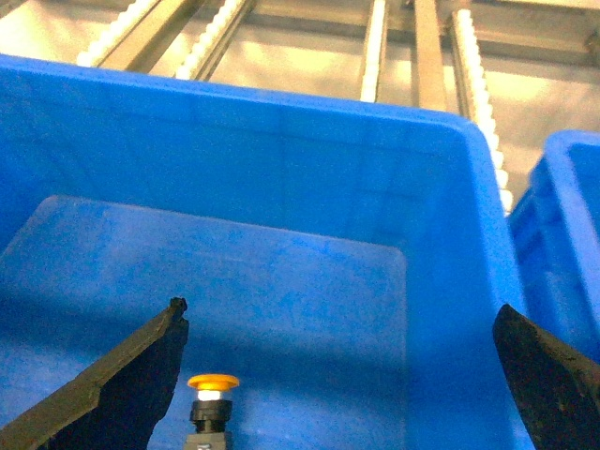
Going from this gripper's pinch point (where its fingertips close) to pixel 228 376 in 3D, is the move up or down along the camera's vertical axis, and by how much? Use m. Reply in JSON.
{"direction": "down", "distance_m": 0.086}

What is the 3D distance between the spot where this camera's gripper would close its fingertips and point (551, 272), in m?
0.185

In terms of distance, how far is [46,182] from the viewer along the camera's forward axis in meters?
0.396

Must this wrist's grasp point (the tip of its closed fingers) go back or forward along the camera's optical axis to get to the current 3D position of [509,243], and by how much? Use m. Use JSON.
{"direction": "forward", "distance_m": 0.106}

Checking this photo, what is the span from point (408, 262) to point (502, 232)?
0.168 metres

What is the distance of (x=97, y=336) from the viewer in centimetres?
33.3

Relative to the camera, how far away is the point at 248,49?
2.889 feet

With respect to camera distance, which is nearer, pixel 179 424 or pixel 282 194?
pixel 179 424

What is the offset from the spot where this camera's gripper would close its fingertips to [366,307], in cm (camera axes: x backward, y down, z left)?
(-25.5, 5.0, -4.6)

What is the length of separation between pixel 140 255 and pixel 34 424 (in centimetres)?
34.3

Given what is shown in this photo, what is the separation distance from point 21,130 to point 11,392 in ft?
0.734

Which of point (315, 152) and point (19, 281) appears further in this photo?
point (19, 281)

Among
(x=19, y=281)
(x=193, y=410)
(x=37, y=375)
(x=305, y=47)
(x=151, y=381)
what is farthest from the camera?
(x=305, y=47)

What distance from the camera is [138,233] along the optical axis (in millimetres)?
393

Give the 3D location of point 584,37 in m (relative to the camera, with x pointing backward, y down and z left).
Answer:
(-0.810, -0.417, -0.594)

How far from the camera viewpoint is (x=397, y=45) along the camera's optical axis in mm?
784

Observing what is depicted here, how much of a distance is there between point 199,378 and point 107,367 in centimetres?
22.6

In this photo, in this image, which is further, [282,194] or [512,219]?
[282,194]

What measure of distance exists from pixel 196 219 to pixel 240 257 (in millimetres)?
68

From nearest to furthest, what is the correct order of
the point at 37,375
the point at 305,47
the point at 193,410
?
the point at 193,410 < the point at 37,375 < the point at 305,47

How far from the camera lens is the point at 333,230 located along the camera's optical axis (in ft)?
1.272

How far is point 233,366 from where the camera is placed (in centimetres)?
32.2

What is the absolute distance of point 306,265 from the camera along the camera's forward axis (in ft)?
1.245

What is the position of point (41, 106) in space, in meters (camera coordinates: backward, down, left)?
(-0.307, -0.103, 0.219)

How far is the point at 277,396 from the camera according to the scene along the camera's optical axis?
310 millimetres

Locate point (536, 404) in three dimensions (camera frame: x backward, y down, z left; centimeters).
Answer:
(-8.5, 3.9, -5.2)

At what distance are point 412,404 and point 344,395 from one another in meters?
0.055
